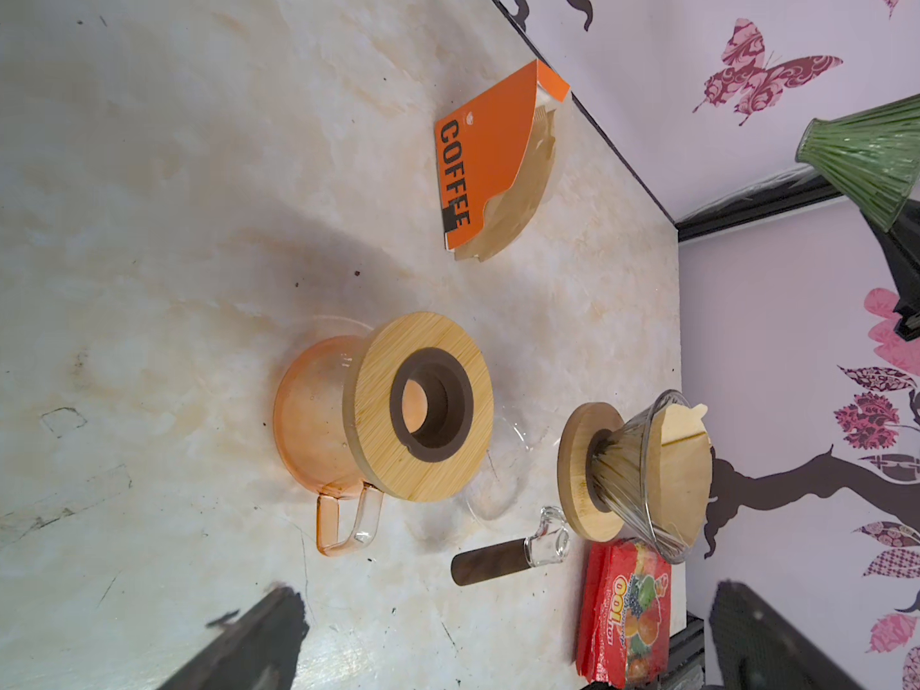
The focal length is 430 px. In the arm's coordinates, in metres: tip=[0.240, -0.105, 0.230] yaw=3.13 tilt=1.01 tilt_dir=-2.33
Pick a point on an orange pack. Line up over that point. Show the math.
Orange pack: at (496, 138)
Where the gripper would land: (209, 525)
Error right in the image ~ 0.150 m
Error up in the image ~ 0.275 m
Image right, in the arm's axes = (cos(yaw), sin(yaw)) = (cos(3.13), sin(3.13)) = (-1.000, 0.012)
Image up, in the arm's axes = (-sin(yaw), cos(yaw)) = (-0.012, -1.000)
Move = error right * image right + error up * image up = 0.150 * (-1.000, 0.012) + 0.275 * (-0.012, -1.000) = (-0.153, -0.273) m
New position = tip + move = (0.240, -0.105) + (-0.153, -0.273) = (0.087, -0.378) m
Distance to move = sqrt((-0.153)**2 + (-0.273)**2) = 0.313 m
Lined up to begin with (within 0.02 m)? 0.313 >= 0.02, so no
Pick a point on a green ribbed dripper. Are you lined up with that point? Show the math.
Green ribbed dripper: at (869, 151)
Where the gripper would land: (209, 525)
Error right in the image ~ 0.304 m
Error up in the image ~ 0.234 m
Image right, in the arm's axes = (cos(yaw), sin(yaw)) = (cos(3.13), sin(3.13)) = (-1.000, 0.012)
Image up, in the arm's axes = (-sin(yaw), cos(yaw)) = (-0.012, -1.000)
Move = error right * image right + error up * image up = 0.304 * (-1.000, 0.012) + 0.234 * (-0.012, -1.000) = (-0.307, -0.230) m
New position = tip + move = (0.240, -0.105) + (-0.307, -0.230) = (-0.067, -0.335) m
Distance to move = sqrt((-0.307)**2 + (-0.230)**2) = 0.384 m
Lined up (within 0.02 m)? 0.384 >= 0.02, so no
